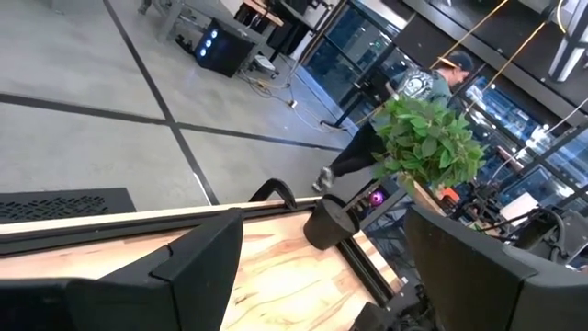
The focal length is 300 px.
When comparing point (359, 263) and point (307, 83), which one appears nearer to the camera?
point (359, 263)

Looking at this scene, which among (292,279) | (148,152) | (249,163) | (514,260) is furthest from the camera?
(249,163)

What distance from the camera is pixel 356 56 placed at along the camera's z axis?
4.878 m

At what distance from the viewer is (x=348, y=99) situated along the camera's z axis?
4.963 metres

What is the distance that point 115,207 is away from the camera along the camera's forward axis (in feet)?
2.492

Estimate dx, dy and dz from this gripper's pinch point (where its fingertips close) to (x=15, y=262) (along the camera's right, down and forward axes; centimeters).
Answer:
(-32.6, 8.6, 22.1)

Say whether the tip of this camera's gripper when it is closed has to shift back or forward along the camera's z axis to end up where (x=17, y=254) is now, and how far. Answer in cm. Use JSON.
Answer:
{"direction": "forward", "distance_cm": 22.8}

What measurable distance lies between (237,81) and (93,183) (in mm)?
2632

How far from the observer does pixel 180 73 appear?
2.940 metres

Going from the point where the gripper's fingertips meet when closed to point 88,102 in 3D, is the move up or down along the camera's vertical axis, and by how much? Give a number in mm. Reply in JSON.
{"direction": "up", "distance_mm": 432}

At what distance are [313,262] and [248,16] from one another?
3389 millimetres

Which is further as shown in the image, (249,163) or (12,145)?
(249,163)

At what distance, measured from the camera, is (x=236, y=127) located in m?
2.906

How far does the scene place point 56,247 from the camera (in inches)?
14.39

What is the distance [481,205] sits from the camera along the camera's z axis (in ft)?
6.995

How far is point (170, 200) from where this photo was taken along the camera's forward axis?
1.721 metres

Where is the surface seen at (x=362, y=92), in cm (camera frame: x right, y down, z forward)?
(104.4, -121.0, 473.1)

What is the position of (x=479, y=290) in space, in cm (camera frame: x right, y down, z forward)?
(4.3, 2.9, 7.0)

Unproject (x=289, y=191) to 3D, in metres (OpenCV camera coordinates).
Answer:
(-0.017, 0.057, 0.739)

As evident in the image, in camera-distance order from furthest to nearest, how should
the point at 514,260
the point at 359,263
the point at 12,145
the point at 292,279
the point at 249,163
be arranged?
the point at 249,163
the point at 12,145
the point at 359,263
the point at 292,279
the point at 514,260

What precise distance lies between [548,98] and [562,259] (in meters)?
4.426

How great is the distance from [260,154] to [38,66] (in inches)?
66.39

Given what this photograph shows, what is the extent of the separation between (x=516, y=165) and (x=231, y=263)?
458.0 centimetres

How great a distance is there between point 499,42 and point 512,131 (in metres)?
1.215

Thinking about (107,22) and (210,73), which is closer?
(107,22)

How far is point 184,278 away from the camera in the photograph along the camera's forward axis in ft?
0.206

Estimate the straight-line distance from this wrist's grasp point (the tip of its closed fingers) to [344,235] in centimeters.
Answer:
61.4
